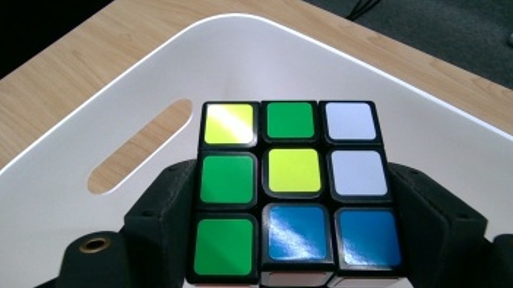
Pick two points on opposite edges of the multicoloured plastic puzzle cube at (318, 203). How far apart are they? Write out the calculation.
Actual size ≈ 5.5 cm
Edges: (195, 203), (393, 203)
Apparent size = 393 - 195 = 198 px
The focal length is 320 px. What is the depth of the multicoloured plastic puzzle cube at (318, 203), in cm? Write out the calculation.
Distance from the camera = focal length × actual size / apparent size = 320 × 5.5 / 198 = 8.9 cm
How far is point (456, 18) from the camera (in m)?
1.254
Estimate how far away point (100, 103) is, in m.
0.162
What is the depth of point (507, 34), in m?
1.196
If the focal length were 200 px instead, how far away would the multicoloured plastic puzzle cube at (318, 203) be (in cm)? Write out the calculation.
Distance from the camera = focal length × actual size / apparent size = 200 × 5.5 / 198 = 5.6 cm
